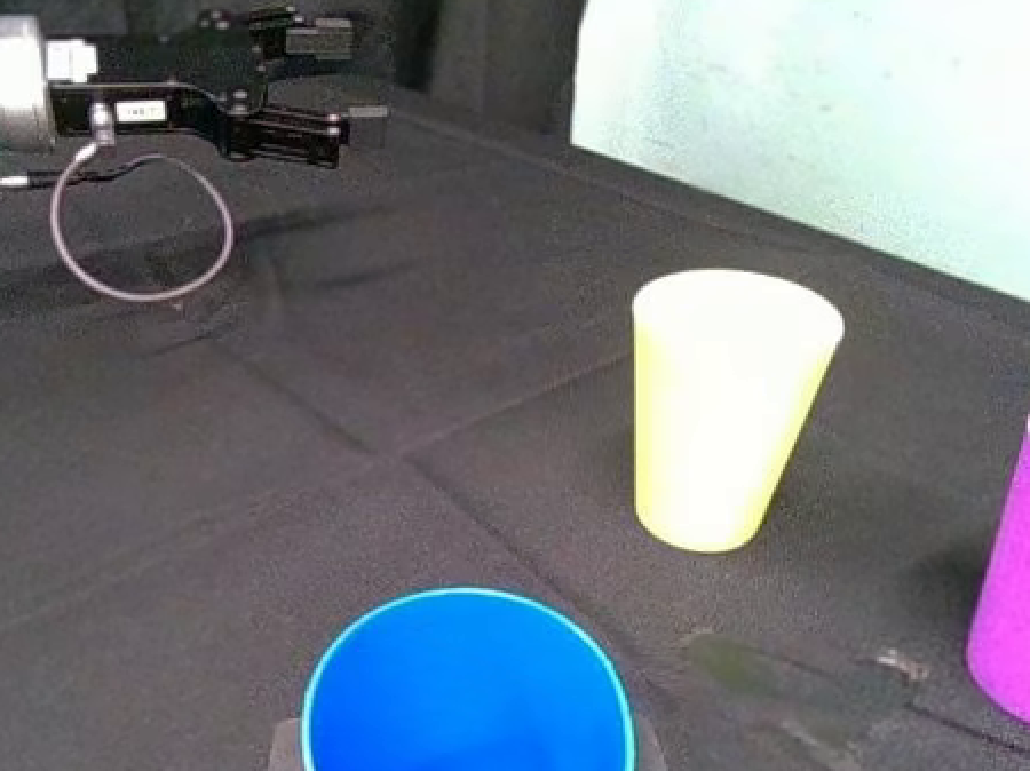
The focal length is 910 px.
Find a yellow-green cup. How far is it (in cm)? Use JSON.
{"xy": [719, 474], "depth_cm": 28.8}
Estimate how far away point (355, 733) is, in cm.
18.0
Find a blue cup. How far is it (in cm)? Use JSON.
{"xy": [465, 730], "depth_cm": 18.9}
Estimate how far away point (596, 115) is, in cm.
101.4
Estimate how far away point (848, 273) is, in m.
0.487
